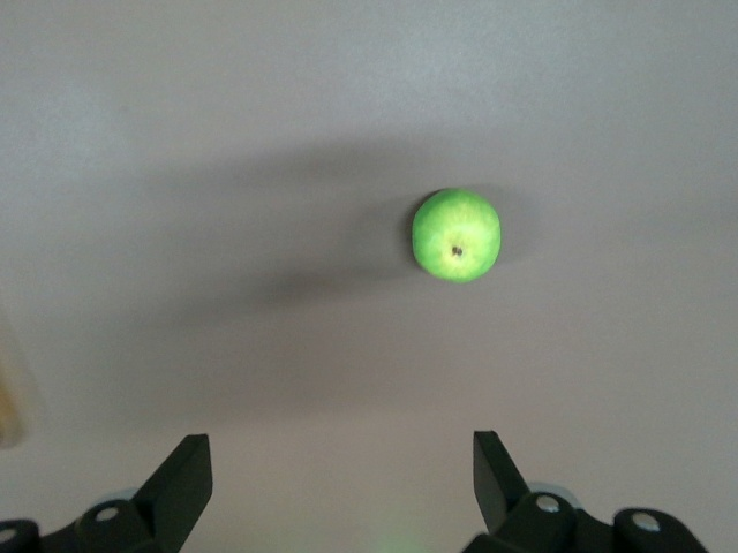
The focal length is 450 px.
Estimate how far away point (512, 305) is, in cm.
45.8
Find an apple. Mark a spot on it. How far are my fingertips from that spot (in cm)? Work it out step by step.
Where the fingertips would meet: pixel (342, 440), depth ≈ 16.4 cm
Apple: pixel (458, 235), depth ≈ 36.9 cm
Forward = object depth - fingertip depth = 36.9 - 16.4 = 20.5 cm
Right of the fingertips ≈ 8.2 cm
Down from the fingertips ≈ -9.5 cm
Total distance = √(forward² + right² + down²) = √(20.5² + 8.2² + (-9.5)²) = 24.0 cm
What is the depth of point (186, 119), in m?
0.402
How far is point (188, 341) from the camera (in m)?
0.482
